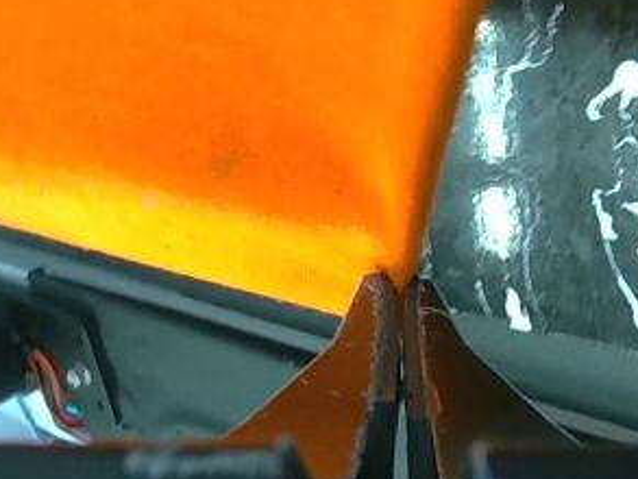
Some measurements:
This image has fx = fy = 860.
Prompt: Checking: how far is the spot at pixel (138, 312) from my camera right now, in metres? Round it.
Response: roughly 0.43 metres

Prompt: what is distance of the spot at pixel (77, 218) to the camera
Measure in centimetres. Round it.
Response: roughly 19 centimetres

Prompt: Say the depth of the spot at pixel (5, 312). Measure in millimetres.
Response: roughly 525 millimetres

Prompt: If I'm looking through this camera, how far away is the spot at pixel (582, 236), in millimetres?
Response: roughly 229 millimetres

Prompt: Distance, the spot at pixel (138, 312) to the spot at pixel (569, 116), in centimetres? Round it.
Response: roughly 27 centimetres

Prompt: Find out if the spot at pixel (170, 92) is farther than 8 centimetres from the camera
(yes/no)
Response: yes

